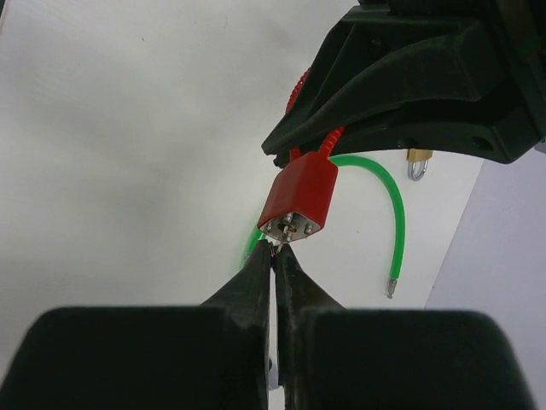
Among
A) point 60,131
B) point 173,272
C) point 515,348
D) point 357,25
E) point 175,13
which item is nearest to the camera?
point 357,25

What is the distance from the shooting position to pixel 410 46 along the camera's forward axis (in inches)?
4.09

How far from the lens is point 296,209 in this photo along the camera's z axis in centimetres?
13.0

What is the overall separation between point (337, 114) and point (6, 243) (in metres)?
0.214

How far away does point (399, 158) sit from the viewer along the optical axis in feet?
1.475

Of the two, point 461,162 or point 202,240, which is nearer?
point 202,240

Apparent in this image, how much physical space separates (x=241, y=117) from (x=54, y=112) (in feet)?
0.444

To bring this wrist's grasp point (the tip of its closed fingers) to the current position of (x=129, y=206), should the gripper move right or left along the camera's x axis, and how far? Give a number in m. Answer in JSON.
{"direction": "left", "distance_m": 0.108}

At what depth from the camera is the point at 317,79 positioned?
0.586ft

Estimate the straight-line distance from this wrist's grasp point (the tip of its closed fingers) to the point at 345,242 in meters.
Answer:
0.294

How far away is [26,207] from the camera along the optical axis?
208mm

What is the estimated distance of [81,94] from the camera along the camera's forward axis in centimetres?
20.9

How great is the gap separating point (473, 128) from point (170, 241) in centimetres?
23.0

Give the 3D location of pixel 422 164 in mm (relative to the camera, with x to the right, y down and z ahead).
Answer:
(215, -65, 487)

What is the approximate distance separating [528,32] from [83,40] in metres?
0.224

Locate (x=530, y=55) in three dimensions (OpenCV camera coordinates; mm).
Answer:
(73, -44, 95)

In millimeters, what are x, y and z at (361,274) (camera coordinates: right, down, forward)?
(120, 93, 472)

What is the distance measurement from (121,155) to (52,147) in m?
0.041

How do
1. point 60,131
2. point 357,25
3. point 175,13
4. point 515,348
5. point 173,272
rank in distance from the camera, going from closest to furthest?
1. point 357,25
2. point 60,131
3. point 175,13
4. point 173,272
5. point 515,348

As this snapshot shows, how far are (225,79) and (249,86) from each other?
2.3cm

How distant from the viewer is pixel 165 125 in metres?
0.247

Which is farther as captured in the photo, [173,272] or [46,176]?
[173,272]

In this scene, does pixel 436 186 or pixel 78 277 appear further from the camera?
pixel 436 186

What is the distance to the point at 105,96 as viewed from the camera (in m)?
0.217

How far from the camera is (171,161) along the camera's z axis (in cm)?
25.6

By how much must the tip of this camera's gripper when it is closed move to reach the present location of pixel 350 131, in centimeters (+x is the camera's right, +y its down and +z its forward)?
(3.5, -5.4, 0.6)

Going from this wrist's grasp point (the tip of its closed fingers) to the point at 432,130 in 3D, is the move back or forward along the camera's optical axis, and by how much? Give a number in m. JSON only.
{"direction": "back", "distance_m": 0.021}
